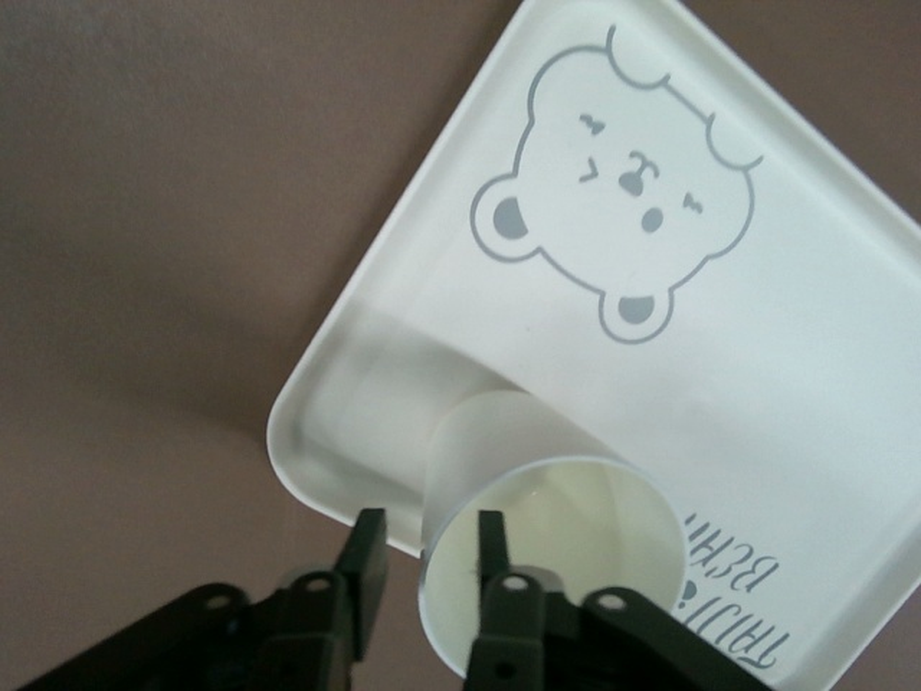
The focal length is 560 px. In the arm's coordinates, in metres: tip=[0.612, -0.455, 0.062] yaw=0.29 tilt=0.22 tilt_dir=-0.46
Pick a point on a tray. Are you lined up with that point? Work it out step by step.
Tray: pixel (808, 375)
Spot straight below the gripper: (430, 562)
Offset right in the image ≈ 0.172 m
Offset up in the image ≈ 0.029 m
Image right, in the arm's axes = (cos(yaw), sin(yaw)) = (cos(0.29), sin(0.29)) = (0.958, 0.286)
Image up, in the arm's axes = (-sin(yaw), cos(yaw)) = (-0.286, 0.958)
Move = offset right · image right + offset up · image up = 0.172 · (0.958, 0.286) + 0.029 · (-0.286, 0.958) = (0.156, 0.077) m
Goal = tip + move = (0.612, -0.455) + (0.156, 0.077) = (0.768, -0.378) m
Length of the move = √(0.156² + 0.077²) = 0.174 m
Lined up (within 0.02 m)? 0.174 ≥ 0.02, so no
